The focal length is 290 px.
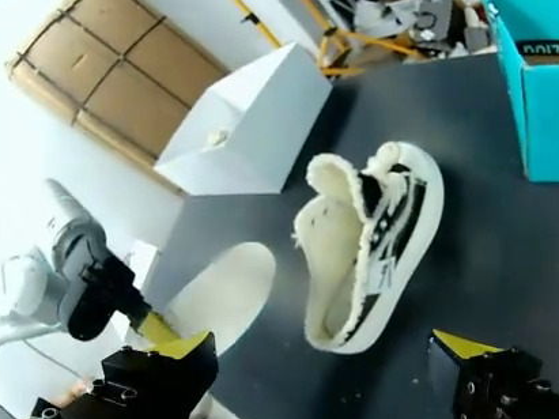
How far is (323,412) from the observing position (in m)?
0.263

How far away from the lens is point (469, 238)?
257mm

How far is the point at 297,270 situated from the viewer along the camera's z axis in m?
0.401

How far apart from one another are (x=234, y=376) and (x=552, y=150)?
0.495m

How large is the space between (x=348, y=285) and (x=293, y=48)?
465mm

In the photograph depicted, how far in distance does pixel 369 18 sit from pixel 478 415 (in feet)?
8.855

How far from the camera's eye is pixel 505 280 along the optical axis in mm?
209

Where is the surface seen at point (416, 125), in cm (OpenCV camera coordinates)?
(20.3, -13.2, 39.0)

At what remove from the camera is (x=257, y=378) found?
0.345 m

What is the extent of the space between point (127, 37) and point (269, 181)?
1450 millimetres

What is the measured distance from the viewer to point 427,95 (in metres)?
0.408

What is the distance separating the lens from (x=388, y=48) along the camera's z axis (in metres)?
1.859

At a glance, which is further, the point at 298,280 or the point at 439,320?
the point at 298,280

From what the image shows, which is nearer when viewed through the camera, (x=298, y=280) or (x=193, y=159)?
(x=298, y=280)

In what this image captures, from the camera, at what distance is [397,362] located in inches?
9.57

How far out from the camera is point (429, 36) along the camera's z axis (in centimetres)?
126.4

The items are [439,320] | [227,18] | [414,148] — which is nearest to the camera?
[439,320]

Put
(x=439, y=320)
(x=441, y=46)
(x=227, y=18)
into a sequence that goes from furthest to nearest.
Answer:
(x=227, y=18) > (x=441, y=46) > (x=439, y=320)

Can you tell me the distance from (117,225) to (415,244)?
1.479 metres

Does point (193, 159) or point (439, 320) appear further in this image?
point (193, 159)

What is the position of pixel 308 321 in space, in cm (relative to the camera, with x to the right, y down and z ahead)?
(2.8, 11.7, 28.6)

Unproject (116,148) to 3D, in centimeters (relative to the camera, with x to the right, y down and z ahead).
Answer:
(-83.4, -31.8, 127.5)

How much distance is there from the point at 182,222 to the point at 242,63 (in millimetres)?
1511
